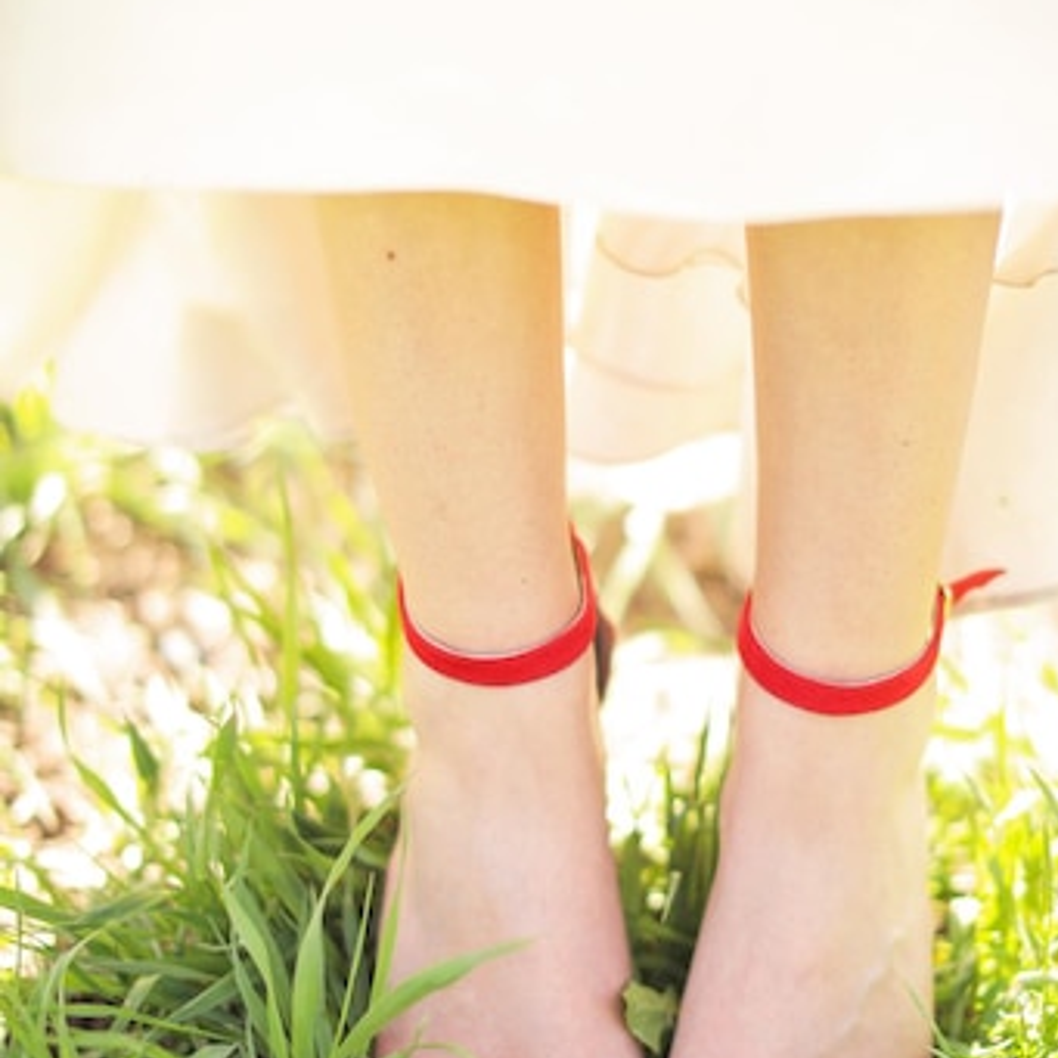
Prompt: is the spot at 712,271 more distant from the lens than the red ankle strap at 851,687
Response: yes

Prompt: is the spot at 1006,547 more distant from the lens than the spot at 845,147
Response: yes

Prompt: The spot at 898,479 is less than 170 cm from camera, true?
Response: yes

Prompt: Give an estimate of the distance between the spot at 712,271 and the red ankle strap at 851,687. Tell me briefly.
Response: Straight-line distance, the spot at 712,271 to the red ankle strap at 851,687: 23.4 cm.

